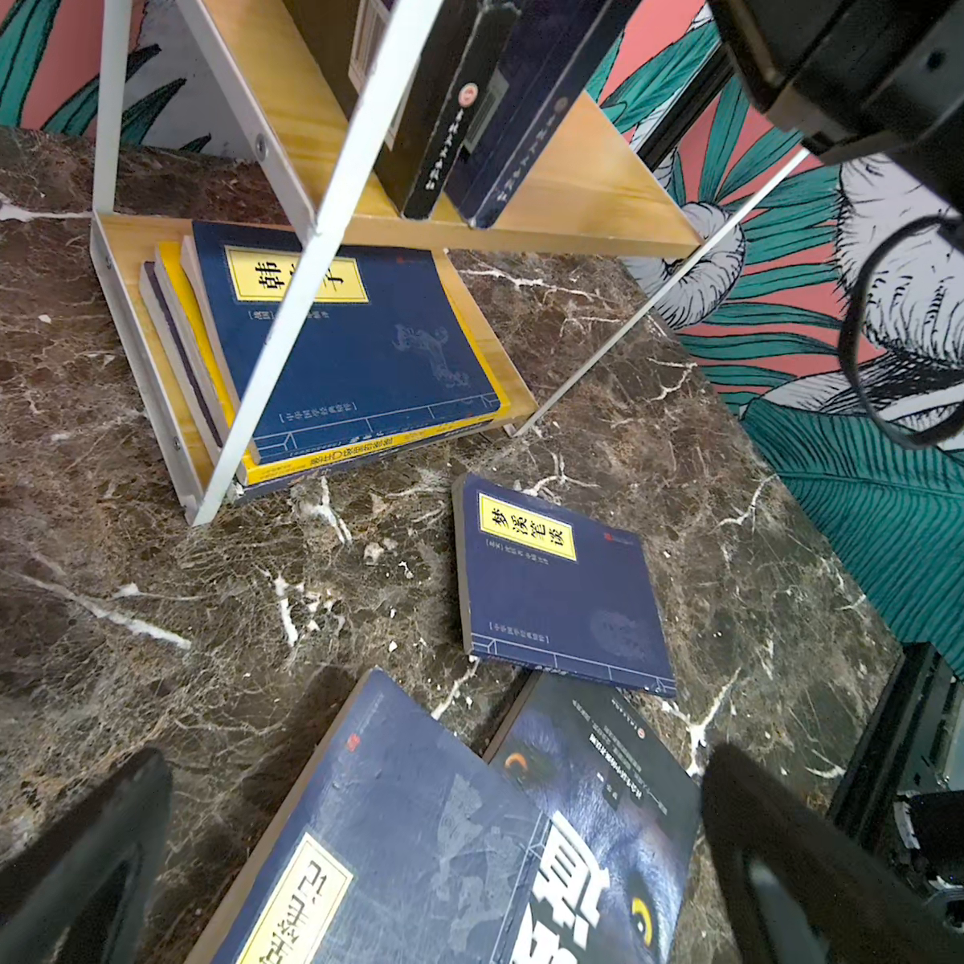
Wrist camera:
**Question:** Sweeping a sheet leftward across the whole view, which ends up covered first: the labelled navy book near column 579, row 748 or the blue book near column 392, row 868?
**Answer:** the labelled navy book

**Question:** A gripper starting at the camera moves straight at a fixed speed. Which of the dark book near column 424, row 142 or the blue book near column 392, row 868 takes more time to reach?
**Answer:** the blue book

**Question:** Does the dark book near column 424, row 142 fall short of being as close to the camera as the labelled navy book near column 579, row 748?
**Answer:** no

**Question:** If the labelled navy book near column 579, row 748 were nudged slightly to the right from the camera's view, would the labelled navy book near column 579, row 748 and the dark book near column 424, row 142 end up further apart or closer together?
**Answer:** further apart

